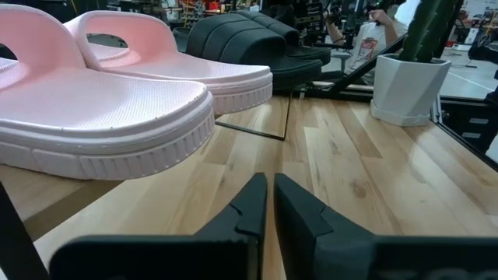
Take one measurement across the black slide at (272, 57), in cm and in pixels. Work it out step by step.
True span ≈ 13.8 cm
Edges: (194, 26), (318, 76)
Span in the image = sqrt((318 - 194)^2 + (76 - 26)^2) = 134 px
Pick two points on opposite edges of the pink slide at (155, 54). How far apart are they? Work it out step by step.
True span ≈ 16.5 cm
Edges: (66, 22), (270, 96)
Span in the image = sqrt((270 - 66)^2 + (96 - 22)^2) = 217 px
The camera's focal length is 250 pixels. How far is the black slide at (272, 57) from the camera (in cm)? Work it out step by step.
Depth = focal length * true span / span in the image = 250 * 13.8 / 134 = 25.7 cm
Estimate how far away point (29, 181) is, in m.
0.11
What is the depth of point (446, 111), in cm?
68.7
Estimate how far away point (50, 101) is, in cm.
13.4
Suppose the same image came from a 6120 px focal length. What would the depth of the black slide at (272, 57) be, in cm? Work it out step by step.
Depth = focal length * true span / span in the image = 6120 * 13.8 / 134 = 630.3 cm
